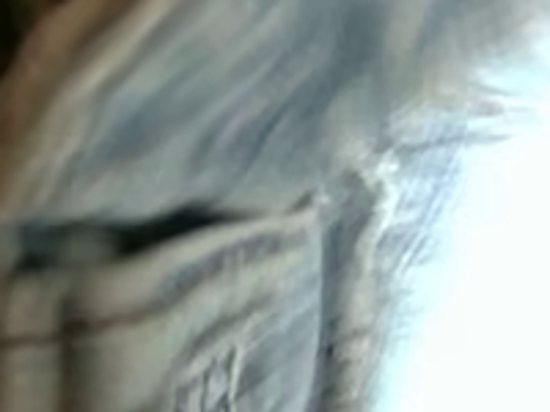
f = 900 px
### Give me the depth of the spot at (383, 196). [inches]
approximately 9.1 in

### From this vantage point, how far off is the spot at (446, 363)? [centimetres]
approximately 29.1 cm

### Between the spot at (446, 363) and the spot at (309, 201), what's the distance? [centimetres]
approximately 10.1 cm

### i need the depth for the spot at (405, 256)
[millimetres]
approximately 249 mm

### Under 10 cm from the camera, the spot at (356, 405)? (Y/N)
N

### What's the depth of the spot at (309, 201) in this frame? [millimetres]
approximately 212 mm

